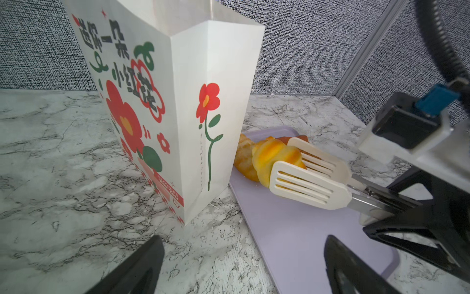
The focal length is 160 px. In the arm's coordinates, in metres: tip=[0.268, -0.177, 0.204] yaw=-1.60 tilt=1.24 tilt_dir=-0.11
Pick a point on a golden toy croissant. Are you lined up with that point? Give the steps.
Golden toy croissant: at (272, 157)
Spot straight below the gripper: (209, 290)
Offset right in the picture ~ 0.051 m
Offset up in the picture ~ 0.109 m
Picture right, in the arm's axes = (cos(yaw), sin(yaw)) = (cos(-1.60), sin(-1.60)) = (-0.029, -1.000)
Picture up, in the arm's axes = (-sin(yaw), cos(yaw)) = (1.000, -0.029)
Move = offset right * picture right + offset up * picture up = 0.051 * (-0.029, -1.000) + 0.109 * (1.000, -0.029) = (0.108, -0.054) m
New position = tip + move = (0.268, -0.177) + (0.108, -0.054) = (0.376, -0.231) m
Length of the move = sqrt(0.108**2 + (-0.054)**2) = 0.121 m
Lined up (within 0.02 m)? 0.121 >= 0.02, so no
